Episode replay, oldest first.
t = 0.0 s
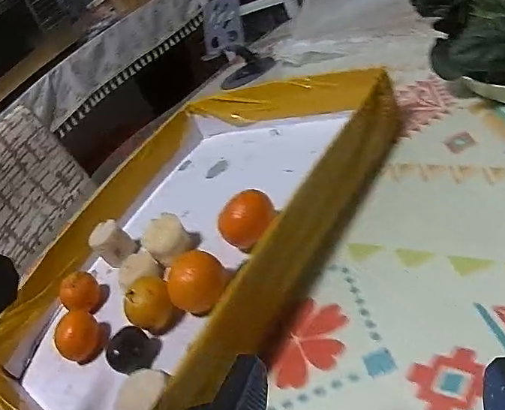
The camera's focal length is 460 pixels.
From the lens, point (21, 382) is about 12.5 inches away.
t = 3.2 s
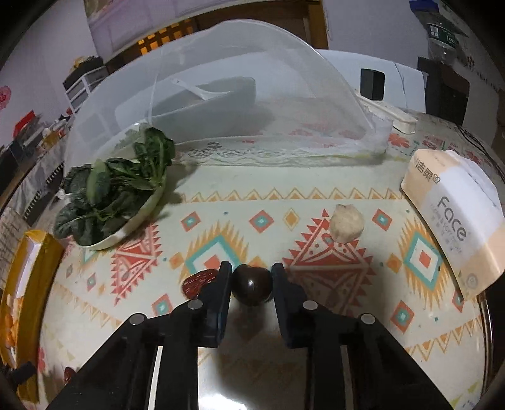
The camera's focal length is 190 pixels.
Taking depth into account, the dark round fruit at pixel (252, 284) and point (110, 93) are 18.6 inches apart.
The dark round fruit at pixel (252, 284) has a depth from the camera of 4.4 inches.
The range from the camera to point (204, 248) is 6.5 inches.
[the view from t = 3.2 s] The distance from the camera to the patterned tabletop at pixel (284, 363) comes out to 3.8 inches.
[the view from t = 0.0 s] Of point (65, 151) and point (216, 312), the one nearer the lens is point (216, 312).
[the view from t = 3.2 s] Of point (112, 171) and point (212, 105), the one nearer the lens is point (112, 171).
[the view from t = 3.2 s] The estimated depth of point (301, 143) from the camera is 8.0 inches.
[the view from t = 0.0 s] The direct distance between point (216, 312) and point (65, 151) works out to 38.7 inches.
